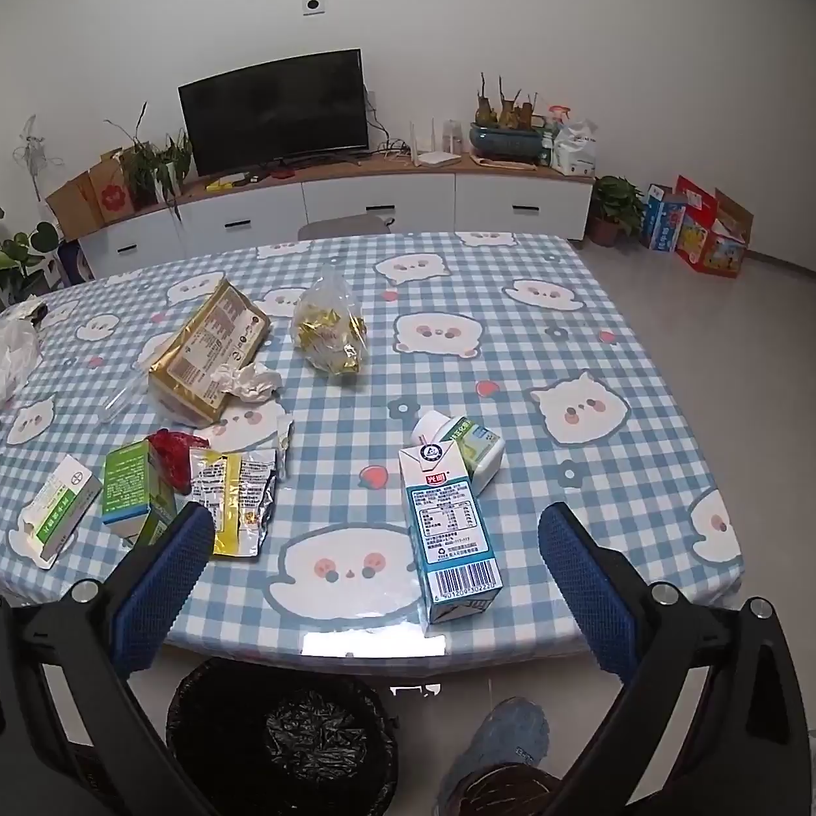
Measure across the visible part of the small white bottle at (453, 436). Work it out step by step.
Actual size ≈ 7.4 cm
Edges: (424, 412), (495, 472)
Size in pixels = sqrt((495 - 424)^2 + (472 - 412)^2) = 93 px
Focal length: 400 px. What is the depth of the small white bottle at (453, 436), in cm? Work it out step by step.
Depth = focal length * actual size / size in pixels = 400 * 7.4 / 93 = 31.8 cm
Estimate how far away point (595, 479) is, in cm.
30.8
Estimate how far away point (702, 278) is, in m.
1.435
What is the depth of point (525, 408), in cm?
36.7
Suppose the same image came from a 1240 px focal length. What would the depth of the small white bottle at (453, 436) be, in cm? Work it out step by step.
Depth = focal length * actual size / size in pixels = 1240 * 7.4 / 93 = 98.7 cm
